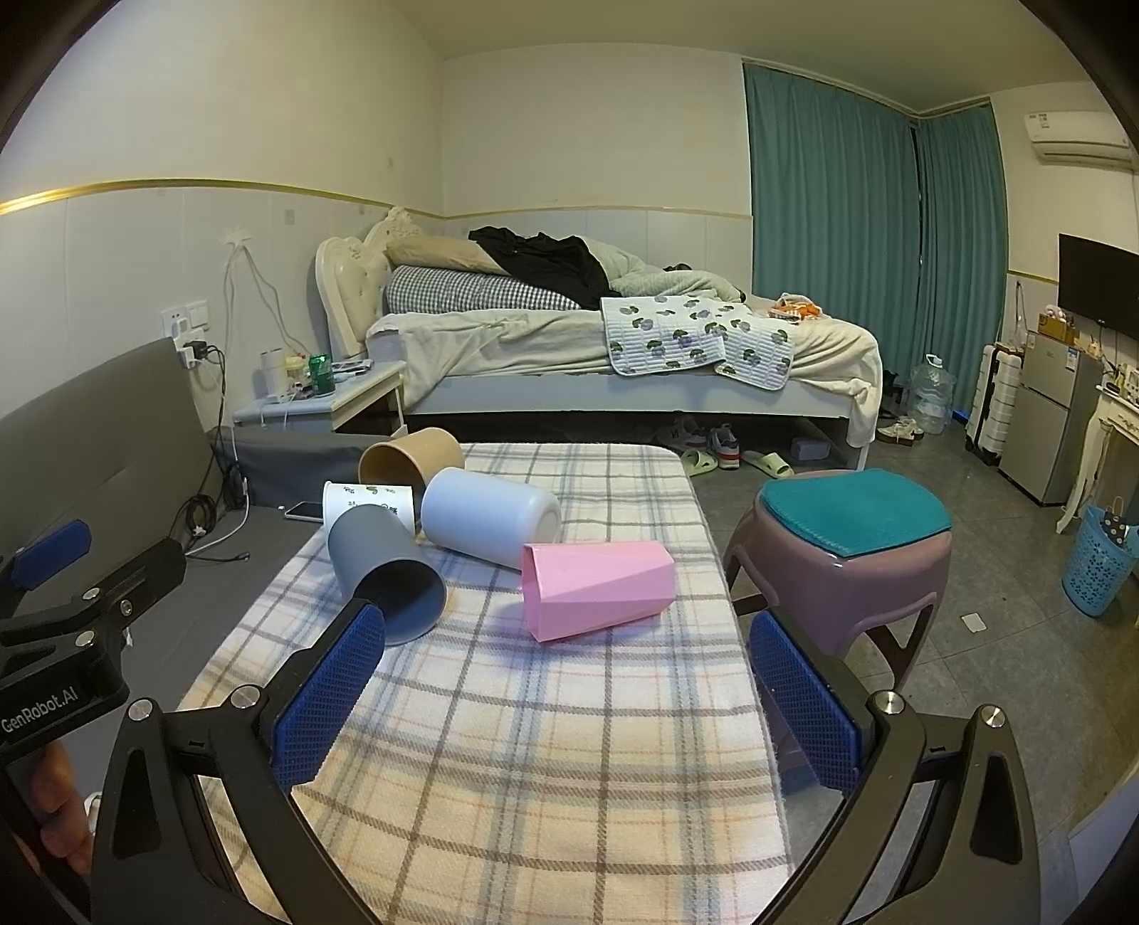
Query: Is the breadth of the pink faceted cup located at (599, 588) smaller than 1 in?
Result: No
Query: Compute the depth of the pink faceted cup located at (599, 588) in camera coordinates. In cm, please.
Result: Somewhere near 26.5 cm.
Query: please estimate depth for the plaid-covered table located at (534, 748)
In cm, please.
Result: Roughly 21.0 cm.
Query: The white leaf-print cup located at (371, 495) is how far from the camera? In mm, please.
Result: It's roughly 358 mm from the lens.
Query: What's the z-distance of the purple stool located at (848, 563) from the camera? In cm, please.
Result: It's roughly 41.4 cm from the lens.
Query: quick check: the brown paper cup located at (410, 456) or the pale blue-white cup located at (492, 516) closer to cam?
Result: Going with the pale blue-white cup.
